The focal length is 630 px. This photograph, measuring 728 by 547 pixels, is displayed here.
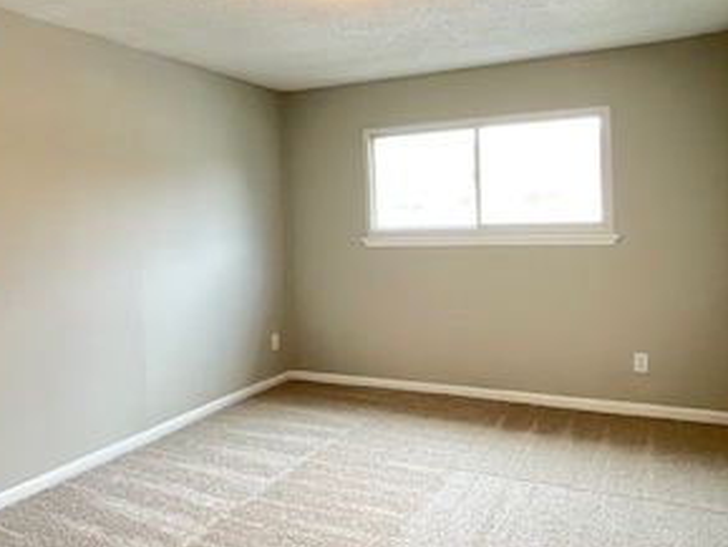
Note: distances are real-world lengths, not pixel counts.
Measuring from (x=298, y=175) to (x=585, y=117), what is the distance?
210 cm

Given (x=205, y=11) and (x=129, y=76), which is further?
(x=129, y=76)

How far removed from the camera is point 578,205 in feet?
13.4

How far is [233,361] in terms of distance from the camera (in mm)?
4358

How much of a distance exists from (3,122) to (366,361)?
2.93 m

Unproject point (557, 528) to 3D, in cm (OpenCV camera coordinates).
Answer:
(76, 100, 264)

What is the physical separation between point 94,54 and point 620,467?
3414mm

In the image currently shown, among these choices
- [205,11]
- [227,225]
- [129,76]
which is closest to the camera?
[205,11]

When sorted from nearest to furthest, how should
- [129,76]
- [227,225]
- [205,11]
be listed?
[205,11] → [129,76] → [227,225]

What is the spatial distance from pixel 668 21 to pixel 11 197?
11.3ft

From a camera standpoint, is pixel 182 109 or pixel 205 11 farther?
pixel 182 109

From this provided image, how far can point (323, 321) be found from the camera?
486cm

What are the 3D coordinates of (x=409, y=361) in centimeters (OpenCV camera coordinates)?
(30, 61, 461)

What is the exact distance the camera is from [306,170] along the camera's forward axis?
4.80 metres

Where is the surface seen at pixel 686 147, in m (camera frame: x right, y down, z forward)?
(1.86, -0.76, 3.75)

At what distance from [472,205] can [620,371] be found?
1.40m

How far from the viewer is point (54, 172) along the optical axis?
3012 mm

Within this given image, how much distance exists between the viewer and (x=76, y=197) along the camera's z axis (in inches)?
124

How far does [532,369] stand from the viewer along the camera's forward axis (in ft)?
14.0

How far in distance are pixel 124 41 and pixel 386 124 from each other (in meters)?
1.90

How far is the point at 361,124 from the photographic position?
15.0 feet

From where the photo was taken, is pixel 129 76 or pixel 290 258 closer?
pixel 129 76

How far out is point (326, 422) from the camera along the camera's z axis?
3941mm
